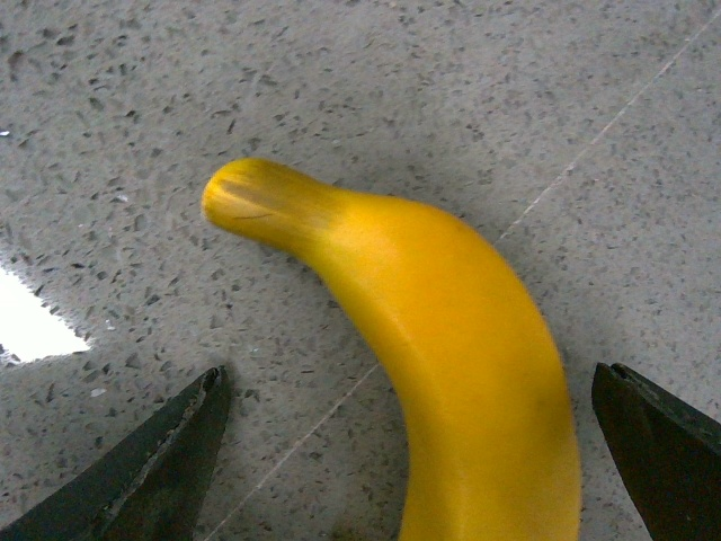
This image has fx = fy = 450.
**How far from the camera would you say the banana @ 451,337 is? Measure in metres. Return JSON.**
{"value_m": 0.091}

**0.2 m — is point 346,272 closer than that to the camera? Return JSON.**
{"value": true}

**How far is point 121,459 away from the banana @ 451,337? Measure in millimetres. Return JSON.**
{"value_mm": 62}

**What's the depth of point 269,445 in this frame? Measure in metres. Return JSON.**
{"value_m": 0.112}

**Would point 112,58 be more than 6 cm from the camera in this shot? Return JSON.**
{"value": true}

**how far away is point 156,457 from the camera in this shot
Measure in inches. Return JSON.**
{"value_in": 2.8}

